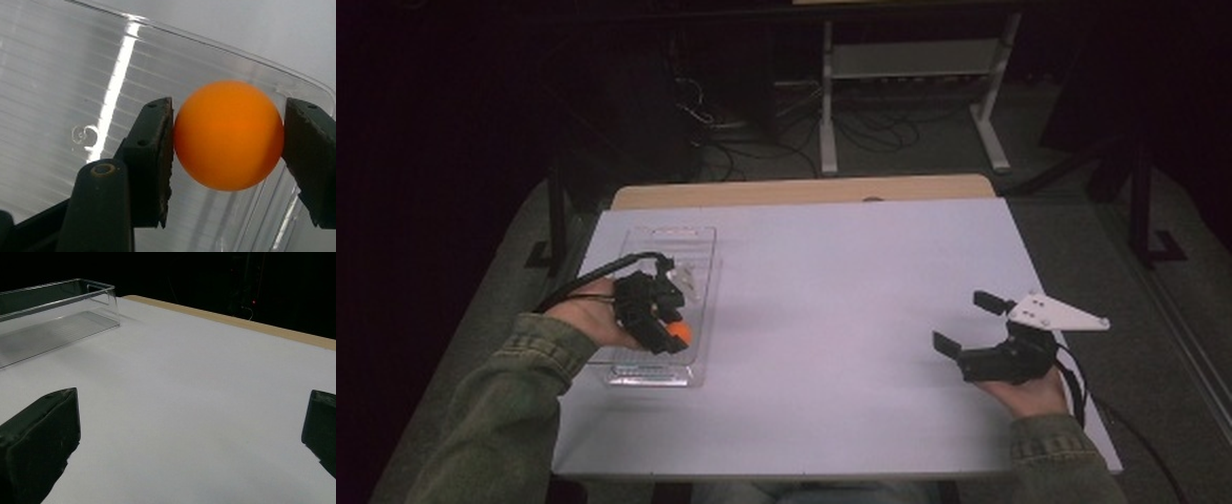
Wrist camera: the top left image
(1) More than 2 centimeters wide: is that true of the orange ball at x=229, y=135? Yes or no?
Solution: yes
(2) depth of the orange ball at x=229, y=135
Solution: That's 8 centimeters.
